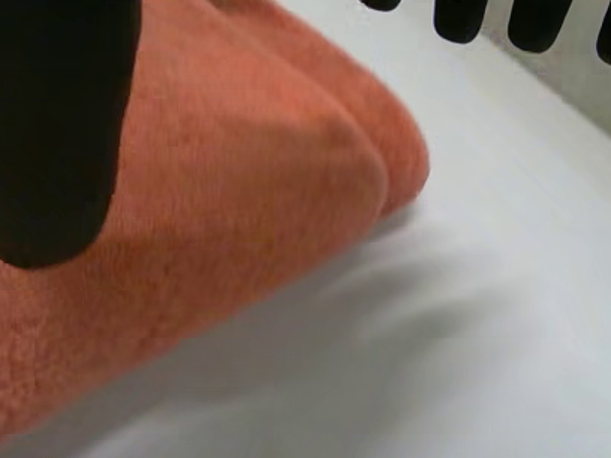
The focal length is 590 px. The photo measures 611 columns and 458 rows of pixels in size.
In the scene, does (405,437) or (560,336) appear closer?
(405,437)

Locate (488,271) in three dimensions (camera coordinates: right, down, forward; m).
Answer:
(0.089, 0.021, 0.280)

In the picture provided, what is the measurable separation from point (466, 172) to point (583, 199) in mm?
117

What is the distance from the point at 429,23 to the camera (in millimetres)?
612

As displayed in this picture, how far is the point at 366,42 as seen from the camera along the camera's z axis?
1.533 feet

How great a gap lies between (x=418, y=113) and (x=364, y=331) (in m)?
0.225

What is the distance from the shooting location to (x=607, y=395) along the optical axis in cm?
24.6

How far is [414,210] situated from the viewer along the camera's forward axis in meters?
0.293

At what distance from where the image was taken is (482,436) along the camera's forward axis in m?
0.200

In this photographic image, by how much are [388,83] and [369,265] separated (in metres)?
0.214

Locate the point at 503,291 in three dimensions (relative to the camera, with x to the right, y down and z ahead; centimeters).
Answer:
(9.4, 2.9, 27.3)

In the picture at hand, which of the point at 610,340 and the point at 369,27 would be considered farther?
the point at 369,27

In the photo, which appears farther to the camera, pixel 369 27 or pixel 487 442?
pixel 369 27

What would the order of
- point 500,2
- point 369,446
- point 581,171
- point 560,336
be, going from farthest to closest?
point 500,2 > point 581,171 > point 560,336 > point 369,446

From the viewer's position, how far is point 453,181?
339 mm

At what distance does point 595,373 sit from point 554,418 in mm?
47

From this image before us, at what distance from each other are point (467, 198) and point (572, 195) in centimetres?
13.0

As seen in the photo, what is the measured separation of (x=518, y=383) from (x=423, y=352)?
0.044 meters

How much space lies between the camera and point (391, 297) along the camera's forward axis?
0.236 meters

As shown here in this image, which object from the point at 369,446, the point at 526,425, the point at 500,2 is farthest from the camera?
the point at 500,2

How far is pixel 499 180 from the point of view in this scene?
37.4cm

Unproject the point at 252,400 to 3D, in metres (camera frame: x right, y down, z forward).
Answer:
(-0.015, 0.051, 0.179)

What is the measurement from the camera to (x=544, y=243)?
331mm
